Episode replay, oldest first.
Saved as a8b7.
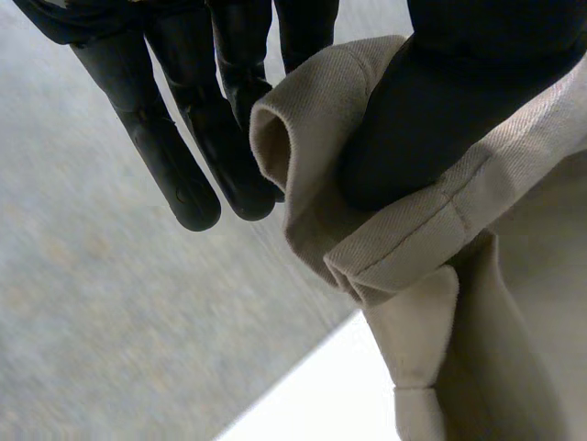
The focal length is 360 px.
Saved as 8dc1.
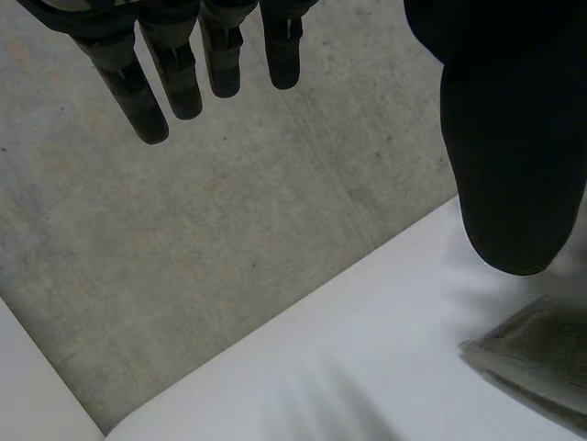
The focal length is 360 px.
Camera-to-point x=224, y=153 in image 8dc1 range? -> The estimated depth of point x=224, y=153 in image 8dc1 from the camera is 63 cm.
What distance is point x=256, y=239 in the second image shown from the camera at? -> Relative to the camera, point x=256, y=239 in the second image shown sits at a depth of 65 cm.
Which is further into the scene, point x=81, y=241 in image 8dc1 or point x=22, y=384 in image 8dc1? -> Looking at point x=81, y=241 in image 8dc1 and point x=22, y=384 in image 8dc1, the one further back is point x=81, y=241 in image 8dc1.
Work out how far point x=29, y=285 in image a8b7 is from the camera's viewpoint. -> The camera's distance to point x=29, y=285 in image a8b7 comes out to 58 cm.
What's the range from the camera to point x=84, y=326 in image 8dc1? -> Point x=84, y=326 in image 8dc1 lies at roughly 59 cm from the camera.
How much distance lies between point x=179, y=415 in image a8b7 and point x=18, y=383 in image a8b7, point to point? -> distance from point x=179, y=415 in image a8b7 to point x=18, y=383 in image a8b7 is roughly 26 cm
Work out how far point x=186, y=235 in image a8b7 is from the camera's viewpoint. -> The depth of point x=186, y=235 in image a8b7 is 66 cm.
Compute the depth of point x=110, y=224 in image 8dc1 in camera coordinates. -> From where the picture was taken, point x=110, y=224 in image 8dc1 is about 60 cm away.
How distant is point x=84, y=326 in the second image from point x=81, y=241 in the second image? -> Going straight from point x=81, y=241 in the second image to point x=84, y=326 in the second image covers 14 cm.
